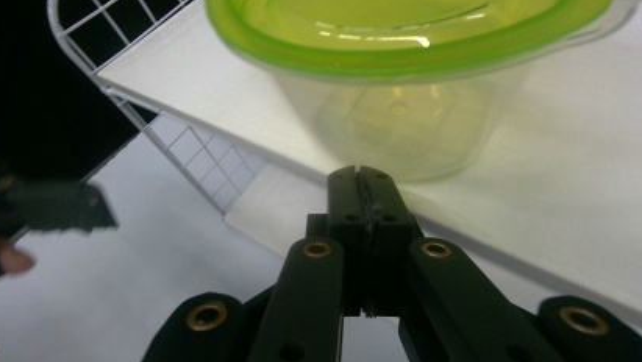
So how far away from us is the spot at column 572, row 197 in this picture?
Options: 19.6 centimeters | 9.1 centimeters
9.1 centimeters
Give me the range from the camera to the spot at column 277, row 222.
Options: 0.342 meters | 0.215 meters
0.342 meters
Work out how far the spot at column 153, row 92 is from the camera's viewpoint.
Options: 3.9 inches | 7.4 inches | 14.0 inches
7.4 inches
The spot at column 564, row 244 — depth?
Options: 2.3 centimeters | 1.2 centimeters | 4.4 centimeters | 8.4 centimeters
8.4 centimeters
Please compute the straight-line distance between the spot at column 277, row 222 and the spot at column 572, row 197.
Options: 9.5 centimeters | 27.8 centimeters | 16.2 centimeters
27.8 centimeters
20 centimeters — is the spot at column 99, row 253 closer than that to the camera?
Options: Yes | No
No
